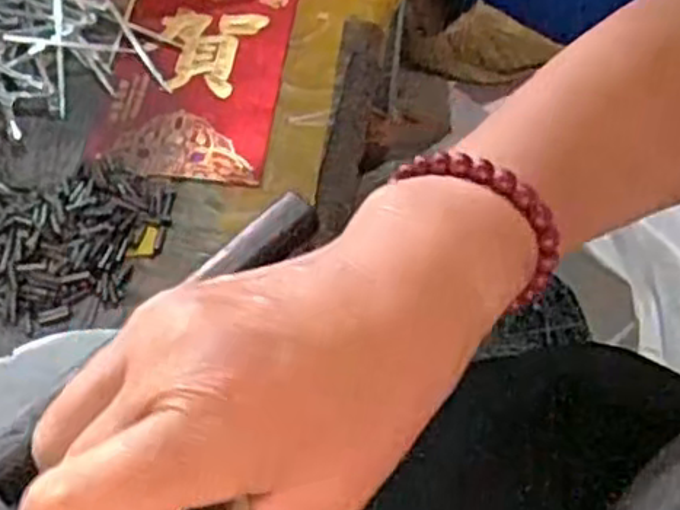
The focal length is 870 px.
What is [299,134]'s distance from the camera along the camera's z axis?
411 millimetres

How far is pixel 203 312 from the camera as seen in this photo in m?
0.233

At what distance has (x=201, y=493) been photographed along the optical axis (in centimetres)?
20.7

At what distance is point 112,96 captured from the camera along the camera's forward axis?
0.427m

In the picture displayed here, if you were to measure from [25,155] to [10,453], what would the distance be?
6.42 inches

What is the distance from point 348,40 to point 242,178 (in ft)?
0.338

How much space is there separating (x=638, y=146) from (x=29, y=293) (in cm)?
25.1

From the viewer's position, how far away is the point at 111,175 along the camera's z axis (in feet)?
1.285

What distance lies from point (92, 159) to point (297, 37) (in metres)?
0.130

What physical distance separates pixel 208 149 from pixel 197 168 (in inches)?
0.48

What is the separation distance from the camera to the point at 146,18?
0.455m

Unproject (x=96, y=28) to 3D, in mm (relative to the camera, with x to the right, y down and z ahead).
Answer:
(-129, -120, 450)

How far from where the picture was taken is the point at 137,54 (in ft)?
1.448

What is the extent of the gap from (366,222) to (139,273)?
0.126 metres

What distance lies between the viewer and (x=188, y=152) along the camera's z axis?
403 millimetres

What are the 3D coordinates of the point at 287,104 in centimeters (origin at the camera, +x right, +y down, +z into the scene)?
(-2.6, -7.4, 42.0)

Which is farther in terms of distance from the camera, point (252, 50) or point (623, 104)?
point (252, 50)

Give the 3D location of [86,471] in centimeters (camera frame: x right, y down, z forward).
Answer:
(-5.8, 4.9, 19.9)

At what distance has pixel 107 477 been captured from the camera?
0.652ft
